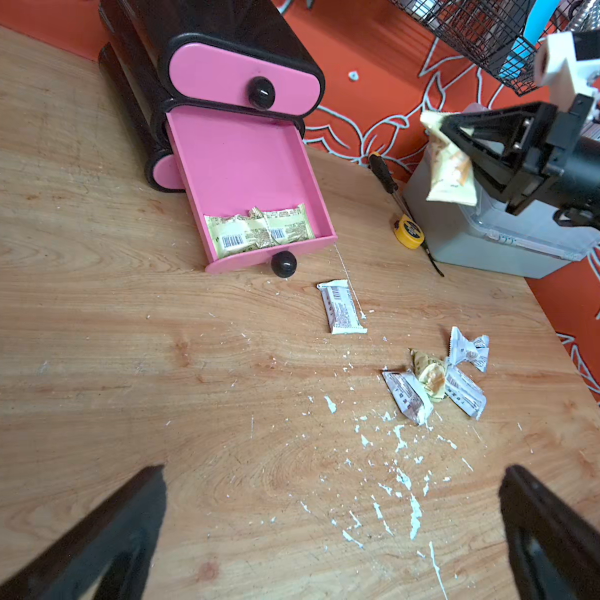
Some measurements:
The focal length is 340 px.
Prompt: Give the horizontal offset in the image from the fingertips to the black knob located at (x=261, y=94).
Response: Should be 0.074 m left.

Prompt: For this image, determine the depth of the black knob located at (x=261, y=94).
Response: 0.374 m or so.

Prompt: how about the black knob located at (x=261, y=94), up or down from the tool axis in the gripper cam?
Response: In the picture, up.

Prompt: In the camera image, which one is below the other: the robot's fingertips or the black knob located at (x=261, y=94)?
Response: In the camera image, the robot's fingertips are below the black knob located at (x=261, y=94).

